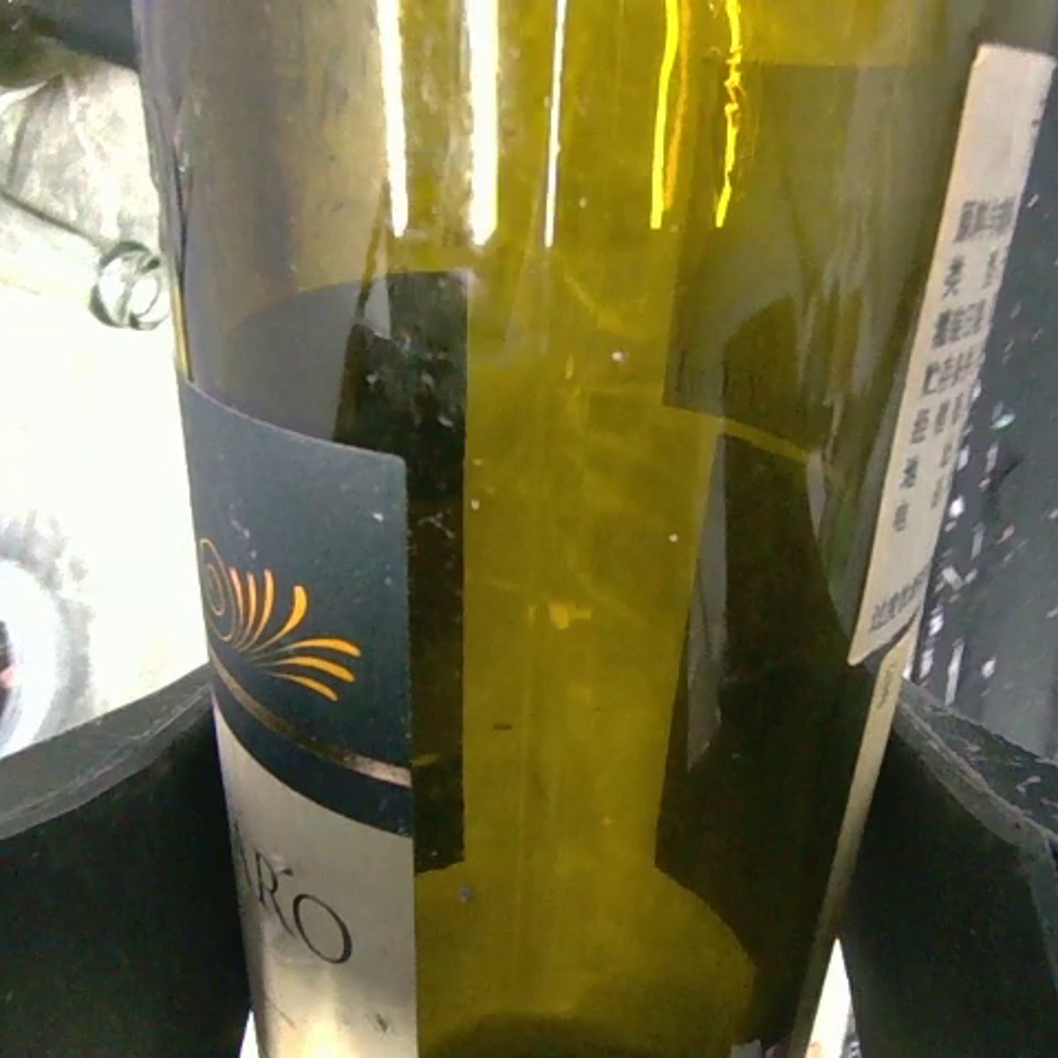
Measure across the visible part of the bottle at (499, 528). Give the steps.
Actual size ≈ 6.0 cm
Edge pixels: (197, 528), (935, 528)
Apparent size = 935 − 197 = 738 px
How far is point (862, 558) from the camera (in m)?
0.073
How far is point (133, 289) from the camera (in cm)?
34.8
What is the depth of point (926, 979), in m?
0.093
